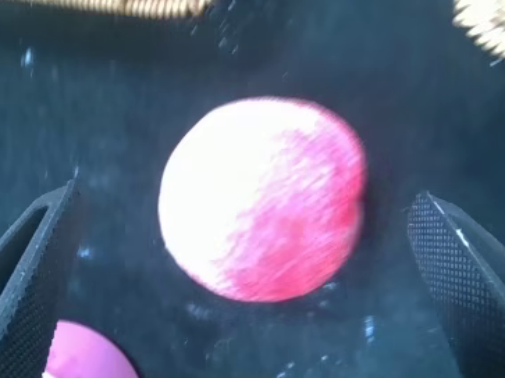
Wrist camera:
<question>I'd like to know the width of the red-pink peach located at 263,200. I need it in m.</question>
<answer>0.061 m</answer>
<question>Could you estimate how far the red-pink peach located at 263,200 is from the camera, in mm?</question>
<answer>121 mm</answer>
